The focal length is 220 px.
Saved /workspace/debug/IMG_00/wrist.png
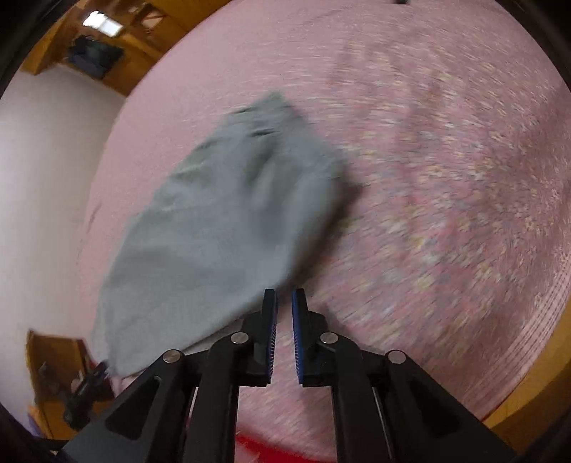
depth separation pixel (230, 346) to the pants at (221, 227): 111mm
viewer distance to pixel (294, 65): 204mm
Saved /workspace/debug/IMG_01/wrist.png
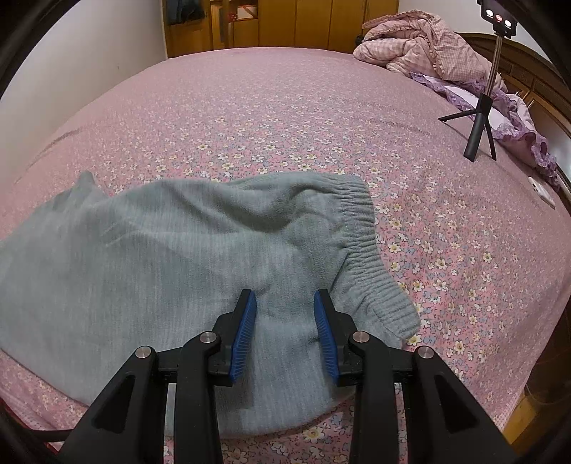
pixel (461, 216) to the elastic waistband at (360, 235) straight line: 145mm
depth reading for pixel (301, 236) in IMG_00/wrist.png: 141mm
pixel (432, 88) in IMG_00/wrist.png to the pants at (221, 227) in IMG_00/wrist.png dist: 224mm
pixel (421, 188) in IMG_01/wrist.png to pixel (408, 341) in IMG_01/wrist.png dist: 159mm
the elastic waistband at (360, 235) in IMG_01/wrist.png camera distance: 128mm
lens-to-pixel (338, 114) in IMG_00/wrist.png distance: 158mm
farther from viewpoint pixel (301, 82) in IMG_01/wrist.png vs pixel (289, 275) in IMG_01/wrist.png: Pixel (301, 82) in IMG_01/wrist.png
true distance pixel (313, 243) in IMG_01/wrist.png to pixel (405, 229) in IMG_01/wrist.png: 85mm
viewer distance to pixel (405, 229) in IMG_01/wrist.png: 155mm
